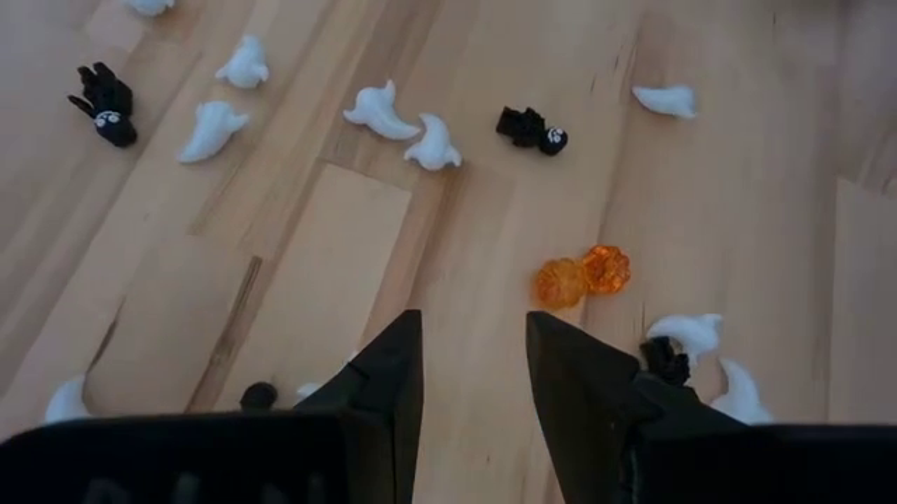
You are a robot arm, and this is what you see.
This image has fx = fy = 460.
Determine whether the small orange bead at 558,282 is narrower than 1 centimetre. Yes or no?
No
